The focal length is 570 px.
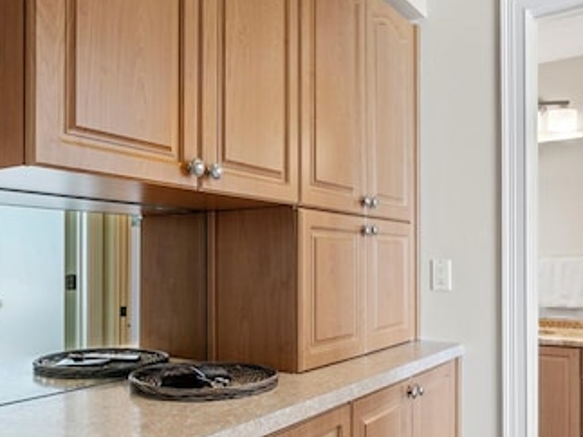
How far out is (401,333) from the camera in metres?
2.09

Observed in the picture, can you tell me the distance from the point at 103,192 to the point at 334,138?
2.34 ft

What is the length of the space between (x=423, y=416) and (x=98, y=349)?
103 cm

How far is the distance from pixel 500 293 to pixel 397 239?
0.42 meters

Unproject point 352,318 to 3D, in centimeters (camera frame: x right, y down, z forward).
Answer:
(20, 32, 179)

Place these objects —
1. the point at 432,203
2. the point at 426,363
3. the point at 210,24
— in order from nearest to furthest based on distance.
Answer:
the point at 210,24, the point at 426,363, the point at 432,203

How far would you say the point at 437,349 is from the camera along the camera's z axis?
6.51 ft

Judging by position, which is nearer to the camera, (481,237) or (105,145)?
(105,145)

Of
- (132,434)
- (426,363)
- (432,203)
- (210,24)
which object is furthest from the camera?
(432,203)

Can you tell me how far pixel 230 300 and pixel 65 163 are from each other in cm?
77

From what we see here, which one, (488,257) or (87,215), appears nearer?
(87,215)

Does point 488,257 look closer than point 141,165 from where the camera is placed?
No

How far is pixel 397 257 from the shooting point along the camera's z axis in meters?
2.10

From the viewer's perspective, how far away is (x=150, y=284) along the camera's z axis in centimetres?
171

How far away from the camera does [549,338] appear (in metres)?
2.99

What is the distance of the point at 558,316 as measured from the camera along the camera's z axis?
3.48 m

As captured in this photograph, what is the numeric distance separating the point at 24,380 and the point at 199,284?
1.80 ft

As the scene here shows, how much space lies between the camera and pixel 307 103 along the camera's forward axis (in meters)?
1.64

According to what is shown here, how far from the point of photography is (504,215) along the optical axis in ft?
6.75

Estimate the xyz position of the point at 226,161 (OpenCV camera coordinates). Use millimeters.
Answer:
(-150, -129, 1355)

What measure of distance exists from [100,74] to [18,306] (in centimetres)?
66

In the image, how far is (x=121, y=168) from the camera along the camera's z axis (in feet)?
3.68

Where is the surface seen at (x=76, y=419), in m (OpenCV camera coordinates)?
(-0.42, 0.39, 1.10)
